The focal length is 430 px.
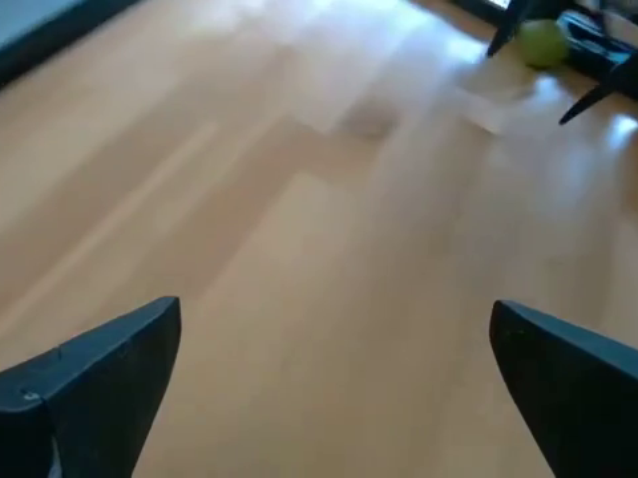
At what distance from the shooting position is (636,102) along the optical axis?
56.5 cm

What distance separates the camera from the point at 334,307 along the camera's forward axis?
0.325 m

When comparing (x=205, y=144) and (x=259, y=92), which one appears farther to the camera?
(x=259, y=92)

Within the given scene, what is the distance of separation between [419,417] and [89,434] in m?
0.271

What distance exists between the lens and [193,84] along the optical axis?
394 mm

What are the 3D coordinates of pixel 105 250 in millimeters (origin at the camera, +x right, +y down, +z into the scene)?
(-154, 8, 298)

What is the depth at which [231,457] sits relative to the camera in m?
0.259

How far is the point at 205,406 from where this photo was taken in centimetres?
26.8

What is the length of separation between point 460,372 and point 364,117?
25.0 centimetres

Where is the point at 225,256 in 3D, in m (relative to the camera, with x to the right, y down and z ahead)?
(-0.071, 0.013, 0.320)

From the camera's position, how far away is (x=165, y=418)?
10.18 inches

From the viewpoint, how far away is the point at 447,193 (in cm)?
41.0

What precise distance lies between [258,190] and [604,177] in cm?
37.3

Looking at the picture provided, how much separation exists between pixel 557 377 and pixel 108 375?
0.082 m

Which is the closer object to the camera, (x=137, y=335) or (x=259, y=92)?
(x=137, y=335)

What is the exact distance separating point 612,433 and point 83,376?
85 mm

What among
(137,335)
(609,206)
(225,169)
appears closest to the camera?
(137,335)

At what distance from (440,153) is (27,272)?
1.213 feet

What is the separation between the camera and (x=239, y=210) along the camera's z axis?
13.49 inches

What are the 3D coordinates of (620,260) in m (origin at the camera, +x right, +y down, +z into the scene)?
(0.281, 0.021, 0.425)

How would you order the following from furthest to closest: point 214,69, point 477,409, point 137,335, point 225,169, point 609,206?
point 609,206 → point 214,69 → point 225,169 → point 477,409 → point 137,335

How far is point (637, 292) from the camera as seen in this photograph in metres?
0.411

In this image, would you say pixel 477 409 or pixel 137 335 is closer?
pixel 137 335
